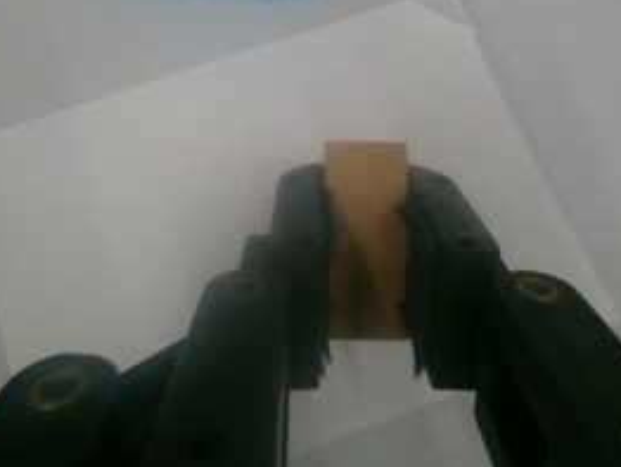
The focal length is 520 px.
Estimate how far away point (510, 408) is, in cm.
6.7
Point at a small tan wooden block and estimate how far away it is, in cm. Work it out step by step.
Pixel: (363, 164)
Edge pixels: (366, 143), (366, 337)
Size in pixels = 337 − 143 = 194 px
Actual size ≈ 3.6 cm
Depth = focal length × actual size / size in pixels = 520 × 3.6 / 194 = 9.6 cm
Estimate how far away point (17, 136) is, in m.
0.139
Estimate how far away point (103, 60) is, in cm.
14.5
